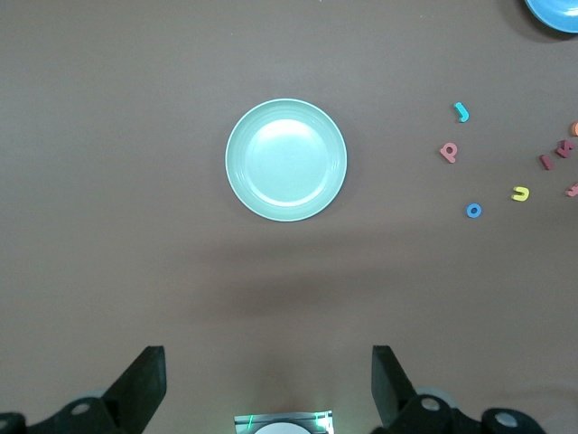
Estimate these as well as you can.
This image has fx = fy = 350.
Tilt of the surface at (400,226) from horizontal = 0°
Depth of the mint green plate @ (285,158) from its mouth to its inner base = 0.016 metres
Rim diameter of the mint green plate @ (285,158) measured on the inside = 0.183 metres
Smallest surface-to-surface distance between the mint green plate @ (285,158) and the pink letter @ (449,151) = 0.161 metres
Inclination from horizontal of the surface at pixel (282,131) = 2°
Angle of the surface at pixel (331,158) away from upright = 67°
